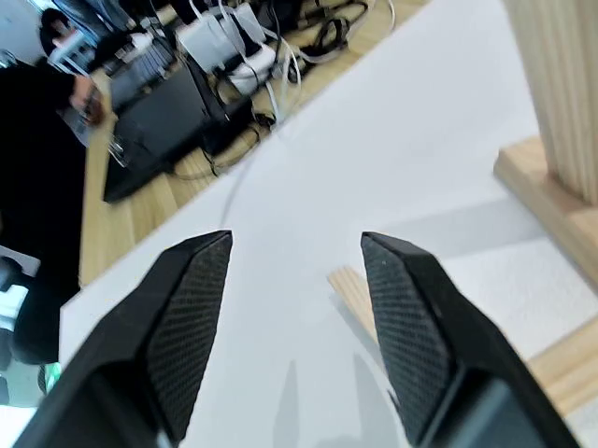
Estimate the camera's range to the spot at pixel column 89, row 294.
Answer:
Approx. 40 cm.
Where along the depth axis is the spot at pixel column 548, row 207, counting from the camera?
Answer:
Approx. 18 cm.
How far away does the spot at pixel column 558, row 118 sit from the point where this was shot?
Answer:
Approx. 13 cm.
Find the distance between the spot at pixel column 108, row 258 and the camera.
Answer:
Approx. 44 cm.
Determine the distance from the spot at pixel column 89, row 294 to the spot at pixel column 403, row 244.
Answer:
Approx. 46 cm.
Which one is more distant from the lens: the spot at pixel column 102, row 217 or the spot at pixel column 403, row 244?
Answer:
The spot at pixel column 102, row 217.
In this photo, does the spot at pixel column 183, row 409 lie less than 20 cm from the point the shot was taken from? True or false?
Answer:
True.
